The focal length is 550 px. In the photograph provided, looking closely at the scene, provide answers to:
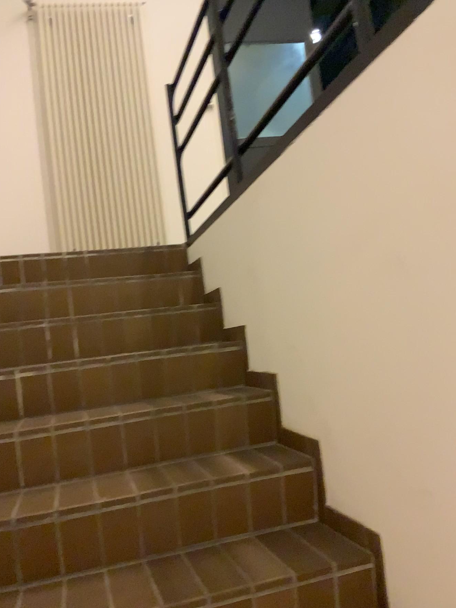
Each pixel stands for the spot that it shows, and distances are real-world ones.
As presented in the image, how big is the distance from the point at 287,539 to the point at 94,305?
142cm

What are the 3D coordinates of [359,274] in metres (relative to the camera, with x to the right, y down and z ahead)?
(0.32, -0.07, 1.34)

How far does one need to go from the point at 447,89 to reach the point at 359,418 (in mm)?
792

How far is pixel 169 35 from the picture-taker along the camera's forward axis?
13.8 ft

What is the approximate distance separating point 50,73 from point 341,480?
12.3 feet

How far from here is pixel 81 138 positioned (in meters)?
4.06

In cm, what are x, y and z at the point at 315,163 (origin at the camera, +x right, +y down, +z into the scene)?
(24, -38, 150)

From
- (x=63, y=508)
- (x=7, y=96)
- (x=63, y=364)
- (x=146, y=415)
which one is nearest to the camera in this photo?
(x=63, y=508)

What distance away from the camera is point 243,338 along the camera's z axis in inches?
85.5

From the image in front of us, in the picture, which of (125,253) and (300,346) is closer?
(300,346)

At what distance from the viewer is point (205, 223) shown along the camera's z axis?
2.76m

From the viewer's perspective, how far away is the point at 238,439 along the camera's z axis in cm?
188

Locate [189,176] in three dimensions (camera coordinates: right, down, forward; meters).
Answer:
(-0.28, -0.93, 4.01)

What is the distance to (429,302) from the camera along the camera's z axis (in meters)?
1.08

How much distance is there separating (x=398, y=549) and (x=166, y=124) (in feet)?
11.7

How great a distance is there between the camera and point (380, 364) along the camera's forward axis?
4.19ft

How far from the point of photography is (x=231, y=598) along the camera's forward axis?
1246 millimetres

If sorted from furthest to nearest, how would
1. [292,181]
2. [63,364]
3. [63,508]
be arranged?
[63,364] → [292,181] → [63,508]

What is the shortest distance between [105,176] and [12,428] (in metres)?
2.72

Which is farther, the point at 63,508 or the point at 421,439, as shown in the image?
the point at 63,508

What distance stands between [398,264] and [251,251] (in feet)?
3.10

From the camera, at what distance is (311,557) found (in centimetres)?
136

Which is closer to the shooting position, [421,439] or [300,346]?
[421,439]
